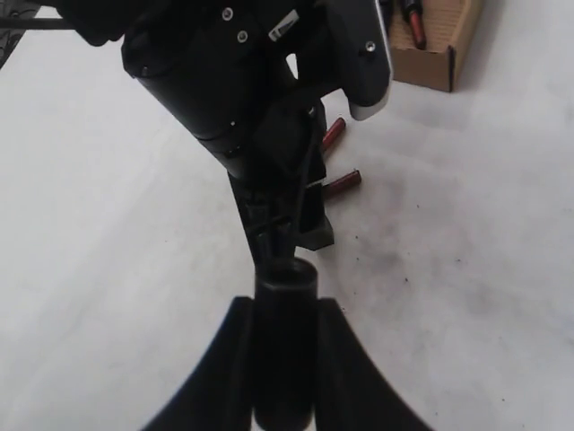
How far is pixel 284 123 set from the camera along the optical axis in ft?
0.71

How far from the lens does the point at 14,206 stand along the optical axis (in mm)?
466

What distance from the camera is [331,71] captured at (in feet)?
0.67

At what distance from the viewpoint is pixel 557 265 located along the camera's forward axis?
0.831 feet

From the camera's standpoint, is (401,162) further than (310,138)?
Yes

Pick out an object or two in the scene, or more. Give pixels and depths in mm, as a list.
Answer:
- black sleeve (285, 360): 99 mm
- cardboard box (439, 49): 339 mm

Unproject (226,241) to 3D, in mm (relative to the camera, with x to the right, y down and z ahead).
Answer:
(-47, 36, 347)

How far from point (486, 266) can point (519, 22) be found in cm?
19.2

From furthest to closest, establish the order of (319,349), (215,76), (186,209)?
(186,209)
(215,76)
(319,349)

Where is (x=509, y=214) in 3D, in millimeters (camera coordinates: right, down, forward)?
(141, 11, 275)

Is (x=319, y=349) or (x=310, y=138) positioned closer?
(x=319, y=349)

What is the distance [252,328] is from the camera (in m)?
0.10

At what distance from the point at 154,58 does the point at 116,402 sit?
264 millimetres

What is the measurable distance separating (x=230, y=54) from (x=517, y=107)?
0.22 metres

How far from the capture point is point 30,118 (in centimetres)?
52.9

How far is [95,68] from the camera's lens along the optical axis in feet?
1.72

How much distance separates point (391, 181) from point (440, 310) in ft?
0.31

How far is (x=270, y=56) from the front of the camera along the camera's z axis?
0.20 metres
